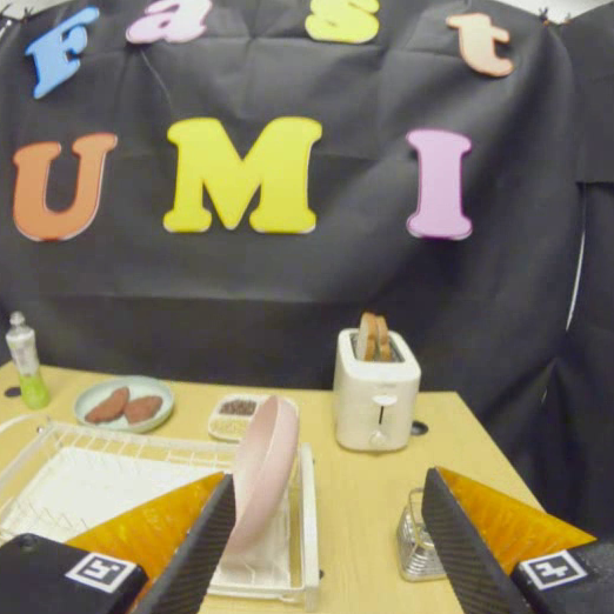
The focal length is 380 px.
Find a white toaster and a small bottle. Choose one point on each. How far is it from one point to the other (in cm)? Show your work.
White toaster: pixel (375, 386), depth ≈ 55.4 cm
Small bottle: pixel (20, 335), depth ≈ 52.5 cm
Gap in the image plane ≈ 64.9 cm
Depth gap = 55.4 - 52.5 = 2.9 cm
Straight-line distance = √(gap in the image plane² + depth gap²) = √(64.9² + 2.9²) = 65.0 cm
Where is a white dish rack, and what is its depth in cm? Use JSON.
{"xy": [88, 471], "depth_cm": 42.3}
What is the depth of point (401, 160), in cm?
79.0
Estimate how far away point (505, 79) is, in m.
0.71
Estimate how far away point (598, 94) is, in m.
0.62
